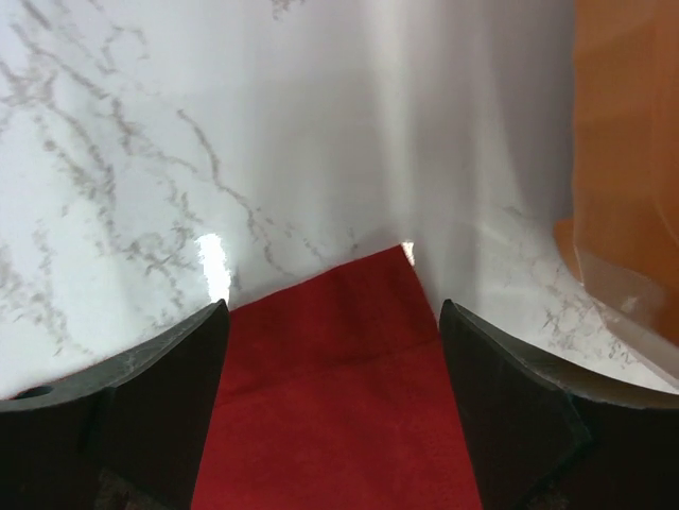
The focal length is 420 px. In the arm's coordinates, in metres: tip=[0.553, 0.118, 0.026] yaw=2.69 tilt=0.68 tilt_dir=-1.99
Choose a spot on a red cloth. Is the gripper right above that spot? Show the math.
Red cloth: pixel (335, 413)
Spot straight below the gripper: (332, 307)
Gap right in the picture: about 0.001 m
Gap up in the picture: about -0.044 m
Picture right, in the arm's axes = (cos(yaw), sin(yaw)) = (cos(2.69), sin(2.69)) = (-0.900, 0.436)
Picture up, in the arm's axes = (-sin(yaw), cos(yaw)) = (-0.436, -0.900)
Move = gap right * picture right + gap up * picture up = 0.001 * (-0.900, 0.436) + (-0.044) * (-0.436, -0.900) = (0.018, 0.040) m
New position = tip + move = (0.553, 0.118) + (0.018, 0.040) = (0.571, 0.158) m
Distance to move = sqrt(0.018^2 + 0.040^2) = 0.044 m
Lined up (within 0.02 m)? 0.044 >= 0.02, so no
